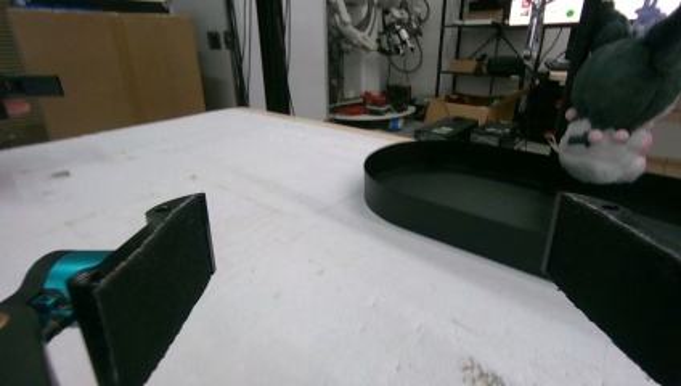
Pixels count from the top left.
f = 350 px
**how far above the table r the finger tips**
The drop is 8.7 centimetres.

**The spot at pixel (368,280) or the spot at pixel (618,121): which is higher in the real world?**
It's the spot at pixel (618,121).

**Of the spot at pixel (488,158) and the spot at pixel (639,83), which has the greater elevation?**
The spot at pixel (639,83) is higher.

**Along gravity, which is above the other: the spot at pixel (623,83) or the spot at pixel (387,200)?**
It's the spot at pixel (623,83).

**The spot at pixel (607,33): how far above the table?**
Its height is 13.6 centimetres.

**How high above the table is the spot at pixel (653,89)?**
It's 10.4 centimetres up.

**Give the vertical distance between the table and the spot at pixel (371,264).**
Its height is 0.0 centimetres.

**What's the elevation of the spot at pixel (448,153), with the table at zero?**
It's 1.9 centimetres up.

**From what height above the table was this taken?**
It's 14.0 centimetres up.

